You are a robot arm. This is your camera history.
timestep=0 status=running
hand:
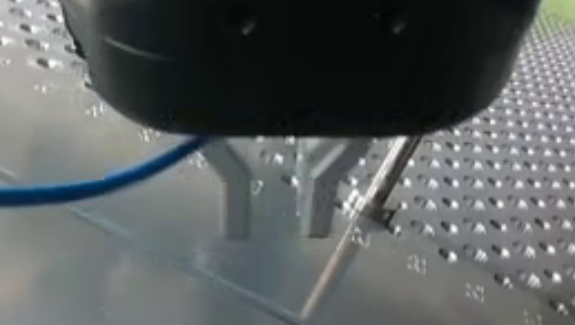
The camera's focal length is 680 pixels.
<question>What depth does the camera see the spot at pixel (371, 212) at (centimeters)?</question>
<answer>That's 24.2 cm.</answer>
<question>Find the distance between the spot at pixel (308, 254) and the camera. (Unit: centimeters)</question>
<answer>20.6 cm.</answer>
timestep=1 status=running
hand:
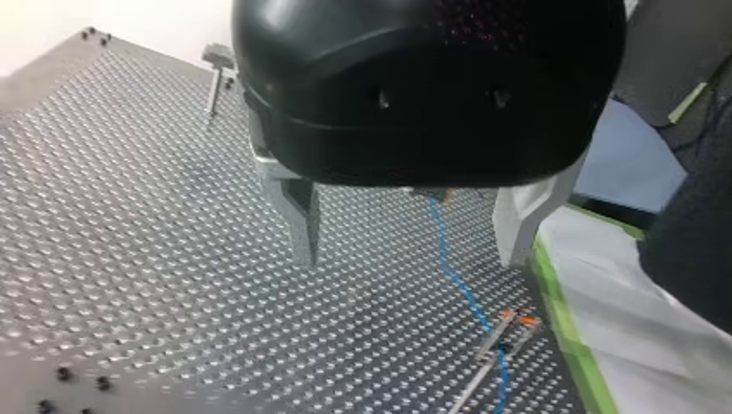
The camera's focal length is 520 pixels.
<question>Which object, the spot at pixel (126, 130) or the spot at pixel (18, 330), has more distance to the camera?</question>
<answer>Farther: the spot at pixel (126, 130)</answer>
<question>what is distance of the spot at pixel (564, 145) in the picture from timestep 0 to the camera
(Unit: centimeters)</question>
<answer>That's 39.5 cm.</answer>
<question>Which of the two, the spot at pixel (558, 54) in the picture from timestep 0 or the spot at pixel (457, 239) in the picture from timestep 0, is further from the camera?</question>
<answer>Probably the spot at pixel (558, 54) in the picture from timestep 0.</answer>
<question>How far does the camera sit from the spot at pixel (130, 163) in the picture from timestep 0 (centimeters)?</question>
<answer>Close to 21.0 cm.</answer>
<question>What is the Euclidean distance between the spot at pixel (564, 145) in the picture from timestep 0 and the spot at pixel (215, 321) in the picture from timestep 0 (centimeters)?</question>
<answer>Looks like 29.1 cm.</answer>
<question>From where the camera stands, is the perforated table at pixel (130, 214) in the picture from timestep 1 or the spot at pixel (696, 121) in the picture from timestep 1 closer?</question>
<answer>Pretty sure it's the perforated table at pixel (130, 214) in the picture from timestep 1.</answer>
